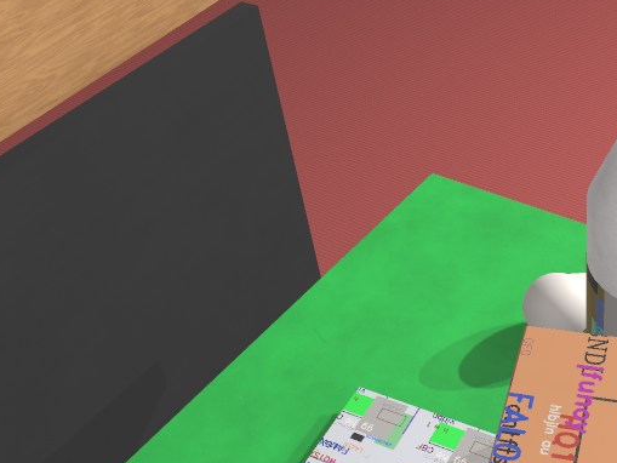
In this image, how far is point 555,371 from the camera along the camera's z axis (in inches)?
12.76

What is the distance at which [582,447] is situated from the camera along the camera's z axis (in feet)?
0.979

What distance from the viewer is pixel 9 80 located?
2792mm

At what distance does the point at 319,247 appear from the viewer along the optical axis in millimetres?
2217

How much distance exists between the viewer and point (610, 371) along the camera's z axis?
0.320 metres

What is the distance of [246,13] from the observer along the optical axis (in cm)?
82.1

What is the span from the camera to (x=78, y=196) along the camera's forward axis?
0.747m

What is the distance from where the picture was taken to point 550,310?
59.5cm

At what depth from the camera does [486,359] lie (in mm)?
622
